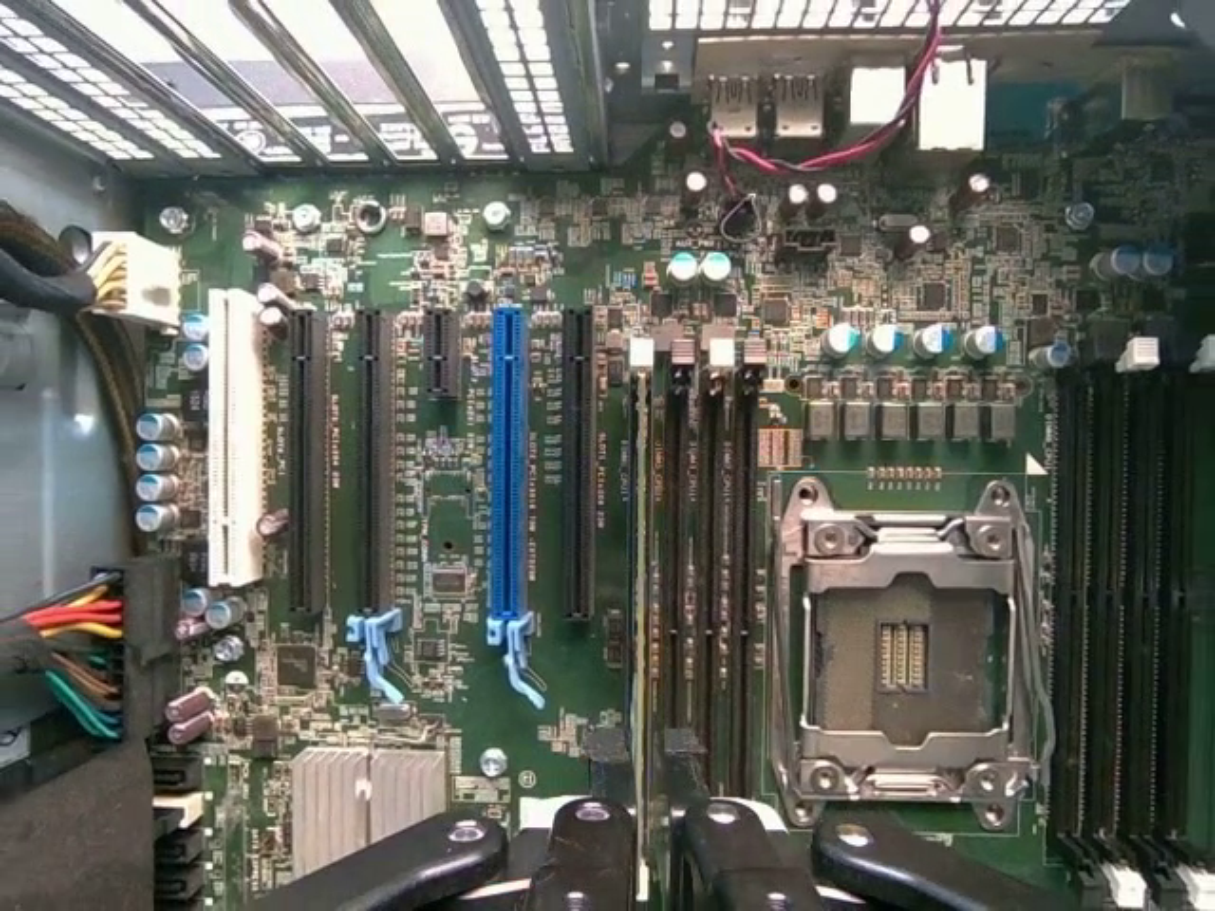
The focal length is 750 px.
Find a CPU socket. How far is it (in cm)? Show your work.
Location: (904, 650)
Endpoints: (905, 799), (913, 512)
Apparent size = √((913 − 905)² + (799 − 512)²) = 287 px
Real size ≈ 8.4 cm
Distance = focal length × real size ÷ apparent size = 750 × 8.4 ÷ 287 = 22.0 cm
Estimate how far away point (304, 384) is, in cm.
21.9
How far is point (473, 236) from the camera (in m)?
0.226
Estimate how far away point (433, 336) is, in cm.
21.8
